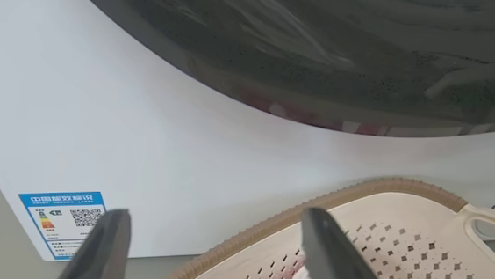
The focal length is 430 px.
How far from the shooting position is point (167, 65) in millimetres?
290

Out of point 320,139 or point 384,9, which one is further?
point 320,139

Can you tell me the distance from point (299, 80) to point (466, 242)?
0.217 meters

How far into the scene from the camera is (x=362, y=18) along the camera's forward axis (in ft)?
0.818

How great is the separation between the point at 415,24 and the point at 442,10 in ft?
0.049

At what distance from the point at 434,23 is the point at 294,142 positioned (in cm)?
13.3

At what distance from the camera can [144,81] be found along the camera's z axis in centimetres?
29.9

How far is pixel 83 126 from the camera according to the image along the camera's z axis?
0.325 m

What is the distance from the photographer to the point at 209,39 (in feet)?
0.796

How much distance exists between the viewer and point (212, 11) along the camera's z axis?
0.774 feet

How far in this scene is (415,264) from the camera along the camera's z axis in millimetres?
402

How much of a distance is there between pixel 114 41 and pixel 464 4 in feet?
0.670

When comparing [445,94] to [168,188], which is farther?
[168,188]

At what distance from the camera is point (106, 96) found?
30.6cm

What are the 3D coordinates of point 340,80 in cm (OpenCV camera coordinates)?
(5.5, -3.5, 26.5)

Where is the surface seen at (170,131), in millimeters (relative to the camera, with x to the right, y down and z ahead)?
(-59, -6, 333)

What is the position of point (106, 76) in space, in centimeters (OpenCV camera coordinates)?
(-9.5, -4.2, 29.4)

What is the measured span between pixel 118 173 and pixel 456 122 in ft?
0.853

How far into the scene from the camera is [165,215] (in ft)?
1.343

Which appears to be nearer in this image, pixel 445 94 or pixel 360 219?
pixel 445 94

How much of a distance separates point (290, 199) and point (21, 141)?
23.5 cm
